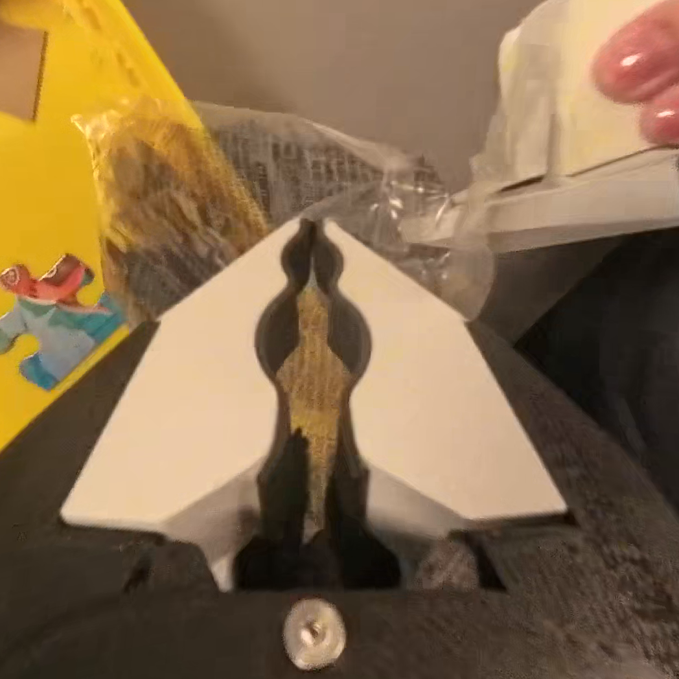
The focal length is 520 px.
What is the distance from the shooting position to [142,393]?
0.08 metres

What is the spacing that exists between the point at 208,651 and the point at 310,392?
3.86 inches

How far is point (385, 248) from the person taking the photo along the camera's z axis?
0.13 metres

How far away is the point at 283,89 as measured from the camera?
0.848 ft

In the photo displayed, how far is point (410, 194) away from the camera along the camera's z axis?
0.13 meters

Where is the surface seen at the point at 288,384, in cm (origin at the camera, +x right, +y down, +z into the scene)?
(-1.5, 1.1, 15.0)

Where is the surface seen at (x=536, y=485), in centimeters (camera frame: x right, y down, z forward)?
(2.5, 1.8, 7.2)

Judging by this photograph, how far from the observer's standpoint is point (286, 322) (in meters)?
0.10

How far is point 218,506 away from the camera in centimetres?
6.9

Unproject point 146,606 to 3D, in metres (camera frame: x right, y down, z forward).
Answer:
(-0.020, 0.026, 0.055)

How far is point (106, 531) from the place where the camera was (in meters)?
0.07

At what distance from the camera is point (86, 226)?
24.9 cm

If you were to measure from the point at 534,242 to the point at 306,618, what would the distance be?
11.0 cm

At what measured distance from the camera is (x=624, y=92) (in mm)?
113
